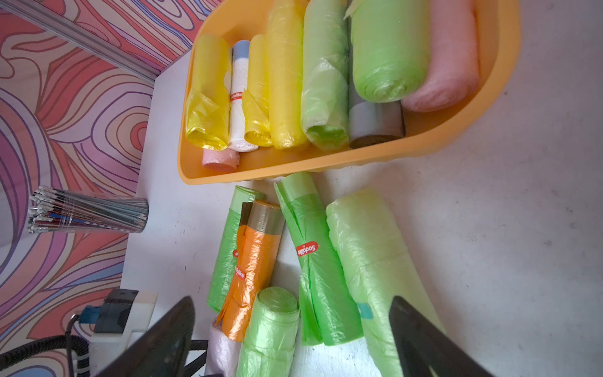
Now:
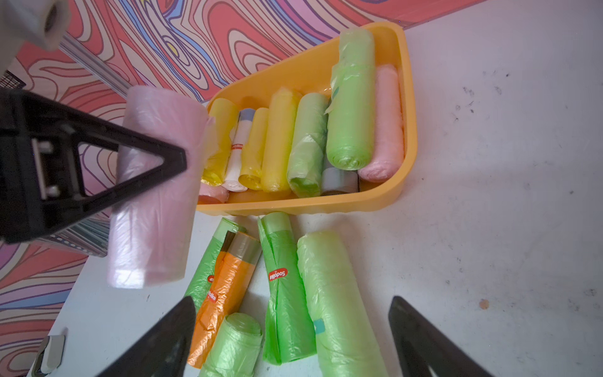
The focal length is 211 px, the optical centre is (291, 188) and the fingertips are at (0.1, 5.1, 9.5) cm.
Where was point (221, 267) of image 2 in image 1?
[244, 243]
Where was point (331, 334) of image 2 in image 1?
[382, 324]
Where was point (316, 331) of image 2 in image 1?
[361, 314]
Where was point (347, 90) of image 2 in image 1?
out of view
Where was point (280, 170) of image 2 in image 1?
[292, 118]
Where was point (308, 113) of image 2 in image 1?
[319, 27]
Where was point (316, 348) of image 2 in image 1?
[363, 332]
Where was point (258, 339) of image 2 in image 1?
[296, 316]
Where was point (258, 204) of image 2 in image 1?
[271, 169]
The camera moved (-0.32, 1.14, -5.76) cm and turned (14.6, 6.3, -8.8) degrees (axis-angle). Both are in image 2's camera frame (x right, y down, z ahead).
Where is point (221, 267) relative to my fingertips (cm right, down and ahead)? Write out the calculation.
Match in image 1: (244, 243)
Lens distortion: small
With the camera's turn undone = (244, 243) rotated by (-14.6, -6.3, 8.8) degrees = (199, 298)
Shift in y = 298 − 267 = 31 px
Pixels from centre = 298 − 188 = 110 px
Depth = (focal length × move down − pixels from centre × move ahead) / shift = (211 × 1.14 − 110 × (-5.76)) / 31 = (240.54 − (-633.6)) / 31 = 874.14 / 31 = 28.2 cm
Right of the camera ≈ -9.3 cm
Down from the camera ≈ 9.9 cm
Offset = (right, down, depth) − fingertips = (-9.3, 9.9, 28.2) − (0.1, 5.1, 9.5) = (-9.4, 4.8, 18.7) cm
Is that point where the fingertips would close? no
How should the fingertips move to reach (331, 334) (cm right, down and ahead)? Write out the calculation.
Match in image 1: (382, 324)
Lens distortion: small
With the camera's turn undone = (382, 324) rotated by (-14.6, -6.3, 8.8) degrees = (344, 423)
Shift in y = 423 − 334 = 89 px
Pixels from centre = 423 − 188 = 235 px
Depth = (focal length × move down − pixels from centre × move ahead) / shift = (211 × 1.14 − 235 × (-5.76)) / 89 = (240.54 − (-1353.6)) / 89 = 1594.14 / 89 = 17.9 cm
Right of the camera ≈ 3.4 cm
Down from the camera ≈ 11.6 cm
Offset = (right, down, depth) − fingertips = (3.4, 11.6, 17.9) − (0.1, 5.1, 9.5) = (3.3, 6.5, 8.4) cm
Is that point where the fingertips would close? no
